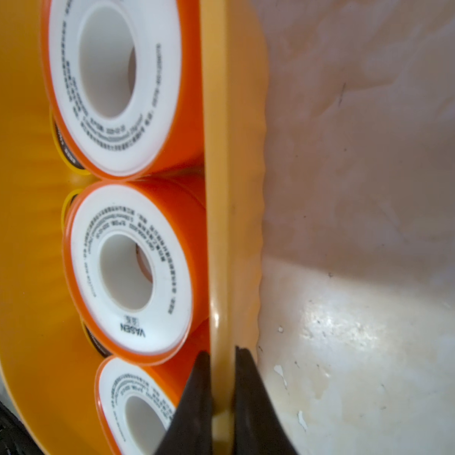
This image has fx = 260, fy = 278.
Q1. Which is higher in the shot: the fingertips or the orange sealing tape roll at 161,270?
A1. the orange sealing tape roll at 161,270

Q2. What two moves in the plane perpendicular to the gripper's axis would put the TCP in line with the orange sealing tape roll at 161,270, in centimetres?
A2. left 2.5cm; up 2.7cm

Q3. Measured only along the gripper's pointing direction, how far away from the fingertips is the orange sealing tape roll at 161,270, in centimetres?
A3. about 1.9cm

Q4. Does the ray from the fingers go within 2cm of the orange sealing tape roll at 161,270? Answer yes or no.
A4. no

